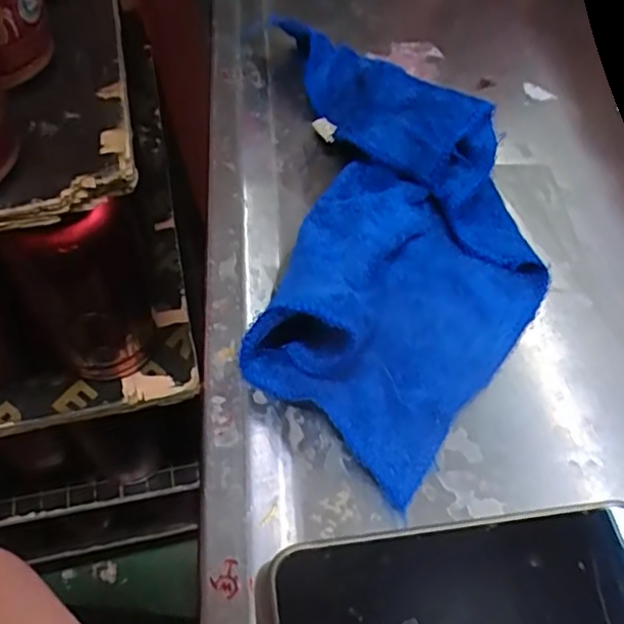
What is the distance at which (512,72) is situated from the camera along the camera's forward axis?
0.454 m

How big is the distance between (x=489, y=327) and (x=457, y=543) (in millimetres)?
115

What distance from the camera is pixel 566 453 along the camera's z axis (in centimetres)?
28.2

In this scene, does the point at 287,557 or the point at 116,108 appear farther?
the point at 116,108

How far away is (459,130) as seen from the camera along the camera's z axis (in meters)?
0.347

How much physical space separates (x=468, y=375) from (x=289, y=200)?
145 mm

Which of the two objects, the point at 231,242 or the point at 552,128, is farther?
the point at 552,128

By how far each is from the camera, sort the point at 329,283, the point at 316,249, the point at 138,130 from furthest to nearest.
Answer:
the point at 138,130, the point at 316,249, the point at 329,283

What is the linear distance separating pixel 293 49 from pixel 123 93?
0.153 m

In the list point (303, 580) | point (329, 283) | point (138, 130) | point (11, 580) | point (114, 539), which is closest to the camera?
point (11, 580)

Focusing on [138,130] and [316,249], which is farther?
[138,130]

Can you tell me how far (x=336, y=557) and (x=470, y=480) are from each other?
0.071 metres

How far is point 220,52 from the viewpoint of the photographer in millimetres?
427

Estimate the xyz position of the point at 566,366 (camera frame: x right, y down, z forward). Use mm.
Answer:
(127, 27, 310)

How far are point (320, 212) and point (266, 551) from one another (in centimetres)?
17.5

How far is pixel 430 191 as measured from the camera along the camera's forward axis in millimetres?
358

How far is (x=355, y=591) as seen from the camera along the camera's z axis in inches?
9.13

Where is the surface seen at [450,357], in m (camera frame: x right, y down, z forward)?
(0.067, 0.022, 0.304)

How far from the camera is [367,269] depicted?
30.9cm

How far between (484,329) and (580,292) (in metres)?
0.068

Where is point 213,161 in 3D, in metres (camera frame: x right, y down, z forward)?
(-0.058, -0.088, 0.364)

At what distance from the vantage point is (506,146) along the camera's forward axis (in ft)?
1.336

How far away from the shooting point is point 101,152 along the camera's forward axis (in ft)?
1.017
